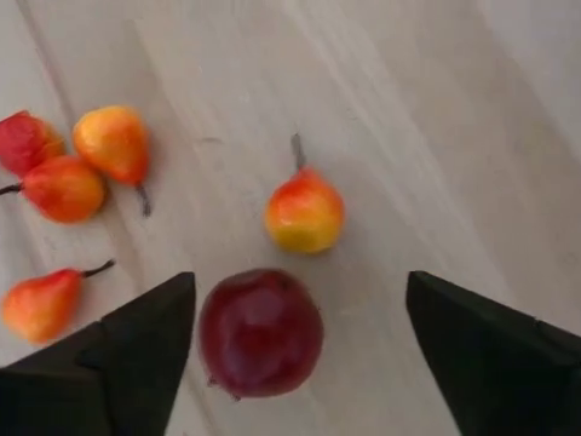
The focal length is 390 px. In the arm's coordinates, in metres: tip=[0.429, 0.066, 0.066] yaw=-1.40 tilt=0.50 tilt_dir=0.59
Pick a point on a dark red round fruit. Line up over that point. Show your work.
Dark red round fruit: at (260, 332)
Going straight down, the gripper lands at: (318, 276)
Offset right in the image ≈ -0.015 m
Offset up in the image ≈ -0.017 m
Image right, in the arm's axes = (cos(yaw), sin(yaw)) = (cos(-1.40), sin(-1.40)) = (0.170, -0.985)
Image up, in the arm's axes = (-sin(yaw), cos(yaw)) = (0.985, 0.170)
Move = offset right × image right + offset up × image up = -0.015 × (0.170, -0.985) + (-0.017) × (0.985, 0.170) = (-0.019, 0.012) m
Goal = tip + move = (0.429, 0.066) + (-0.019, 0.012) = (0.410, 0.078) m
Distance to move = √((-0.019)² + 0.012²) = 0.022 m
Lined up before moving (within 0.02 m)? 0.022 ≥ 0.02, so no
